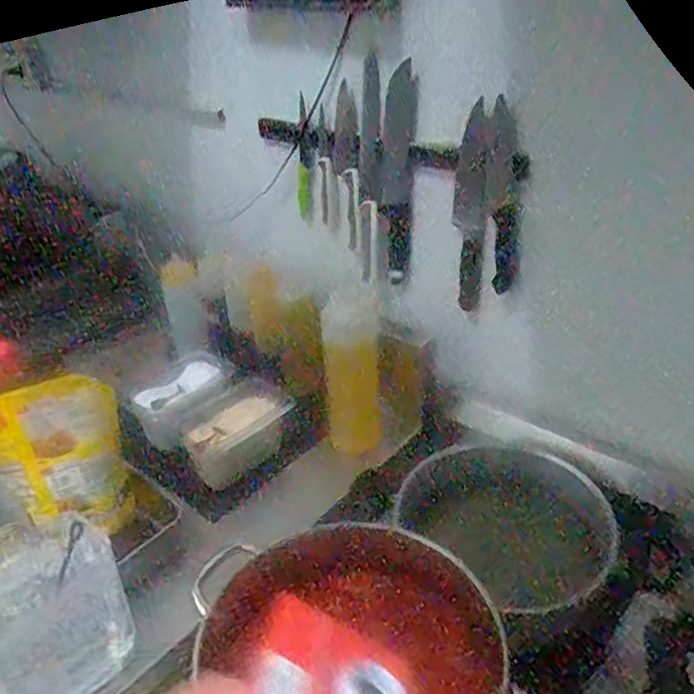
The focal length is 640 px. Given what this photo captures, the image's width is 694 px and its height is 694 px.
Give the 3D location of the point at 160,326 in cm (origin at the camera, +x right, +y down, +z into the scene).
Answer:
(-31.2, -3.4, 107.2)

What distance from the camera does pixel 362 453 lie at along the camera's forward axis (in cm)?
92.1

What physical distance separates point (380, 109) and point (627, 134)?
0.308 m

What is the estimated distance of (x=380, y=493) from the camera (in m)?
0.882

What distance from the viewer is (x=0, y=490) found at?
0.728 m

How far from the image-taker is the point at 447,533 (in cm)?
76.4

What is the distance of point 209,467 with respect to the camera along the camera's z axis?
82.2 cm

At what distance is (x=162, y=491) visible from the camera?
0.808 meters

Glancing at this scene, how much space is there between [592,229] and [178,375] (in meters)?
0.618

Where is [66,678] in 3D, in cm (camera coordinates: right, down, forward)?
(-27.5, 32.6, 62.8)

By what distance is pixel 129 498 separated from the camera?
0.784 metres

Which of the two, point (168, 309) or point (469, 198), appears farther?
point (168, 309)

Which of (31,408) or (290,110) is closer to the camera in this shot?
(31,408)

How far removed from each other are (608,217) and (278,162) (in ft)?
1.567

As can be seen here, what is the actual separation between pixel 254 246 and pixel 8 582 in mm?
604

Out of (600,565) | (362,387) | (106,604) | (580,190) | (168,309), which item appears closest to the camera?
(106,604)

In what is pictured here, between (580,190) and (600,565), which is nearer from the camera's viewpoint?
(600,565)

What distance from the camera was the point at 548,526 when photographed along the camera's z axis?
29.46 inches

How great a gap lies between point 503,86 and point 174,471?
0.610 meters

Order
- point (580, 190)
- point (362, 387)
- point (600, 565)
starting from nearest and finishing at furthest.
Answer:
point (600, 565)
point (580, 190)
point (362, 387)

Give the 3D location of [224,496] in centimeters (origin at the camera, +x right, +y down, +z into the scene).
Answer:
(-16.3, 19.8, 85.1)

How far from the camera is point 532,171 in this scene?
776mm

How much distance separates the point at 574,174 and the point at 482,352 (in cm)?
26.6
